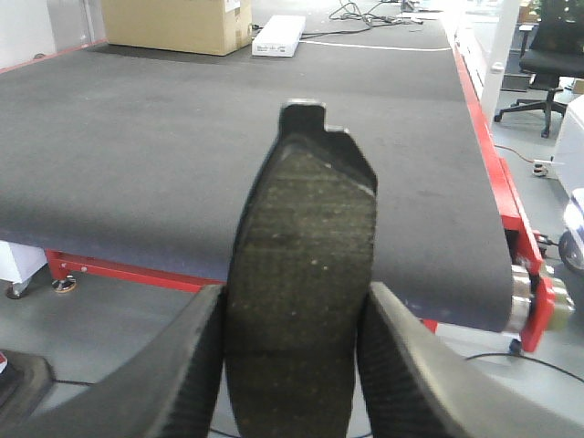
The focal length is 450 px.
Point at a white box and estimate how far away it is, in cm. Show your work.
Pixel: (278, 38)
Edge pixels: (258, 34), (300, 36)
Apparent span = sqrt((300 - 258)**2 + (36 - 34)**2) = 42 px
Physical span ~ 14.8 cm
Distance = focal length * physical span / apparent span = 450 * 14.8 / 42 = 158.6 cm
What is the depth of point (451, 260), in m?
0.558
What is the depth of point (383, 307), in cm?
10.1
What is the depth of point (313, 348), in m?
0.117
